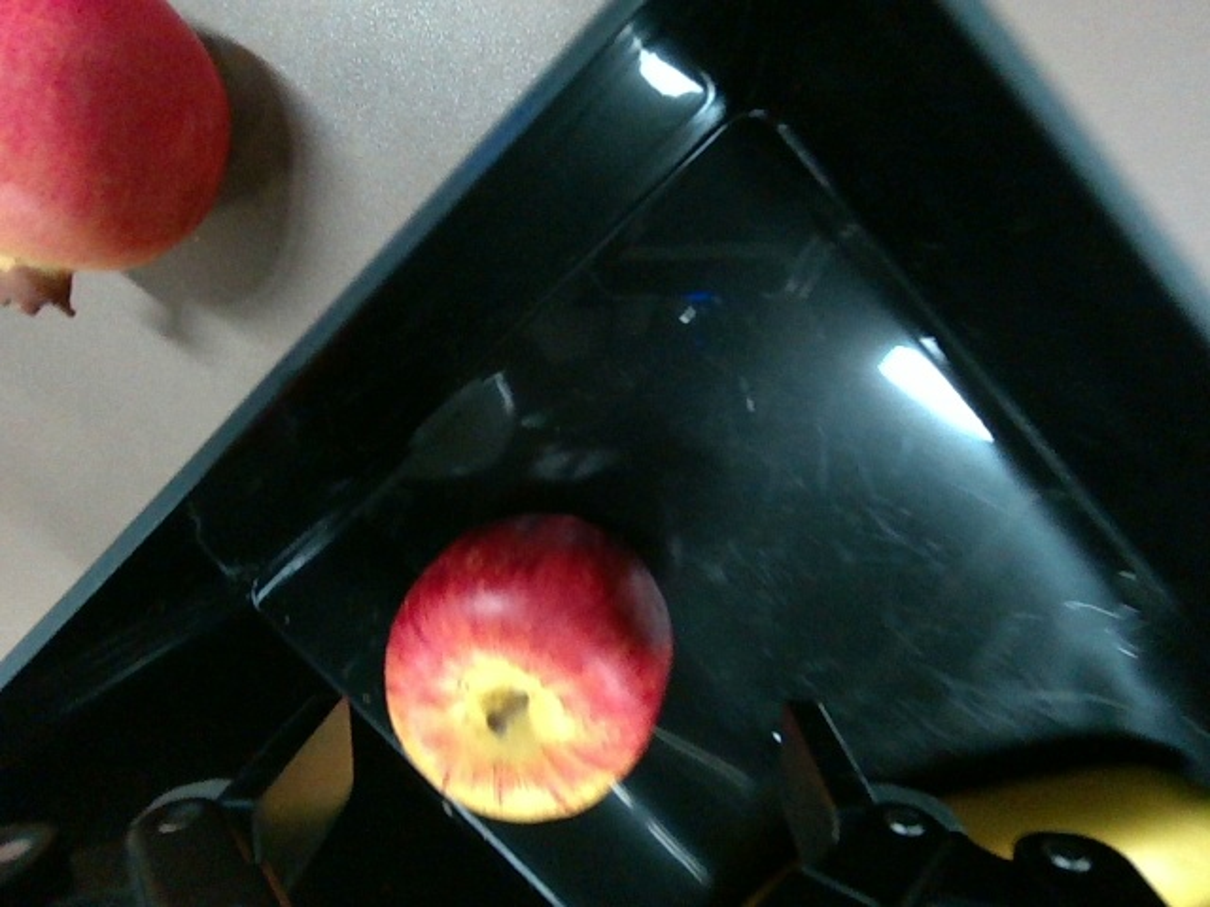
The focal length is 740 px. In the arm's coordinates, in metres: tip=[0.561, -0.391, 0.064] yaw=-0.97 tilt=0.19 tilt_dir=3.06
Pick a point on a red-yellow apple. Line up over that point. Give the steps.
Red-yellow apple: at (528, 666)
Where the gripper would land: (565, 738)
Error right in the image ≈ -0.007 m
Error up in the image ≈ 0.018 m
Image right, in the arm's axes = (cos(yaw), sin(yaw)) = (cos(-0.97), sin(-0.97)) = (0.565, -0.825)
Image up, in the arm's axes = (-sin(yaw), cos(yaw)) = (0.825, 0.565)
Move = error right * image right + error up * image up = -0.007 * (0.565, -0.825) + 0.018 * (0.825, 0.565) = (0.011, 0.016) m
Goal = tip + move = (0.561, -0.391) + (0.011, 0.016) = (0.572, -0.375) m
Distance to move = sqrt(0.011^2 + 0.016^2) = 0.019 m
Lined up before the move (within 0.02 m)? 0.019 < 0.02, so yes
